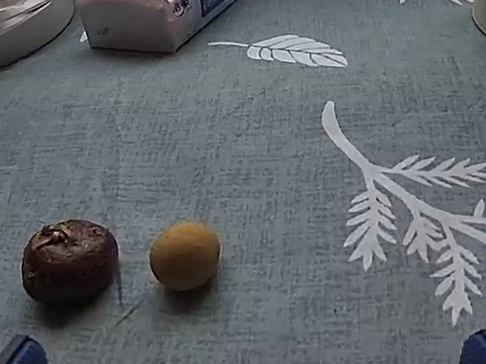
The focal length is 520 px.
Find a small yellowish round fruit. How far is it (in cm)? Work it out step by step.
Pixel: (186, 251)
Opposite edges: (149, 256), (219, 256)
Size in the image = 219 - 149 = 70 px
Actual size ≈ 2.7 cm
Distance = focal length · actual size / size in the image = 520 · 2.7 / 70 = 20.1 cm
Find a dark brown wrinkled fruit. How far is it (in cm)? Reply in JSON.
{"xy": [70, 258], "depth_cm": 19.5}
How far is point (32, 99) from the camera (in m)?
0.332
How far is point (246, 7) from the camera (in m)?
0.413
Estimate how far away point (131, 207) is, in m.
0.243
